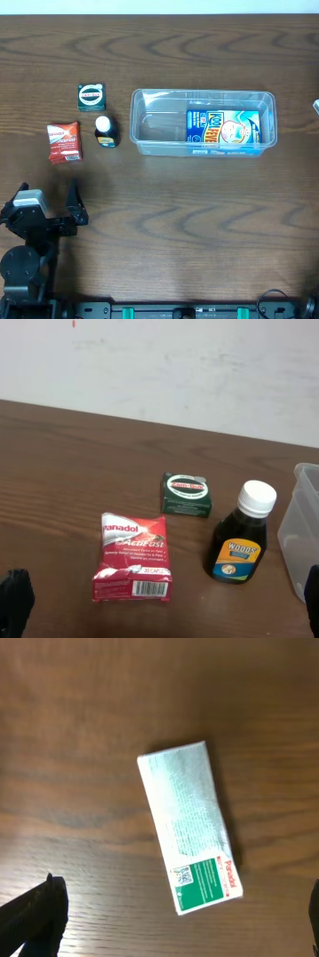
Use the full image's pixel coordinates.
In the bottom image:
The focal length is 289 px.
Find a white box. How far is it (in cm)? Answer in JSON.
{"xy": [190, 826], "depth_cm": 20.8}
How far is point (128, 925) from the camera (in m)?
0.235
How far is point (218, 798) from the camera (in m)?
0.239
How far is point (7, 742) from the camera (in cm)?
22.2
